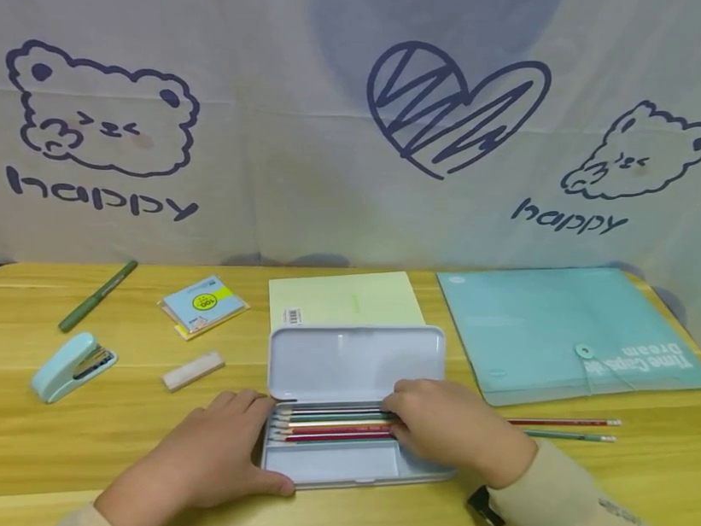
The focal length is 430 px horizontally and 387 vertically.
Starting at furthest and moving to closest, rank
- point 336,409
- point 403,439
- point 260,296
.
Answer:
point 260,296, point 336,409, point 403,439

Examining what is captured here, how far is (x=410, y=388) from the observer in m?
0.432

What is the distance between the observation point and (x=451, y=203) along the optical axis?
56.1cm

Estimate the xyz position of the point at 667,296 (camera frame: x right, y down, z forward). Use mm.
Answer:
(518, 61, 682)

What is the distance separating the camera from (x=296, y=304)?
60.1cm

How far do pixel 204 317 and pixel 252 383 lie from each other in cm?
12.4

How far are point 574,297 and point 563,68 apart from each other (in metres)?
0.394

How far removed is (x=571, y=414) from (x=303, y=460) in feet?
1.067

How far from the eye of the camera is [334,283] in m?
0.638

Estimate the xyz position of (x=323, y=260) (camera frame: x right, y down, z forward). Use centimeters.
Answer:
(-4.0, -0.4, 65.7)

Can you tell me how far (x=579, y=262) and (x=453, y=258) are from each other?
22.8 cm

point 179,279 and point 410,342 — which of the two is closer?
point 410,342

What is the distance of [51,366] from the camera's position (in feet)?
1.519

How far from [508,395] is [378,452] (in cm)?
18.0

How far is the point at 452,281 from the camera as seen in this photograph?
66.5 cm

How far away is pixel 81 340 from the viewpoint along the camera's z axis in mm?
473

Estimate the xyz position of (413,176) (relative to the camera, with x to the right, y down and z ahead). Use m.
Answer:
(0.077, -0.117, 0.518)

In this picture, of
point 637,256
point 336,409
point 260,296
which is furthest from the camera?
point 637,256

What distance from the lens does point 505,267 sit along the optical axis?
69.5cm

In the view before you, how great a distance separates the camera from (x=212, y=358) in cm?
51.9

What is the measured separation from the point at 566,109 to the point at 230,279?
49.3 centimetres

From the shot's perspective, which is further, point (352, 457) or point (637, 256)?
point (637, 256)
